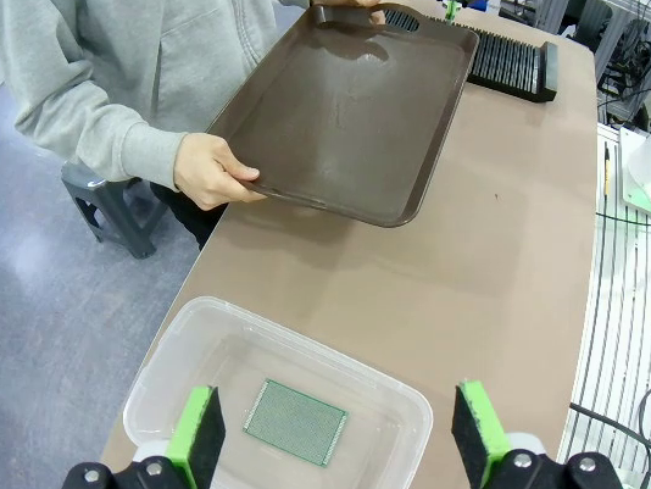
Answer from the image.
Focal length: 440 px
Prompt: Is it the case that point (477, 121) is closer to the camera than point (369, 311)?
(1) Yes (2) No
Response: (2) No

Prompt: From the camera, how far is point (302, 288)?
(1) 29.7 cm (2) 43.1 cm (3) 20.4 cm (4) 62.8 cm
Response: (4) 62.8 cm

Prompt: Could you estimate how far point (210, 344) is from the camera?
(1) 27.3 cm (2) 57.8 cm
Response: (2) 57.8 cm

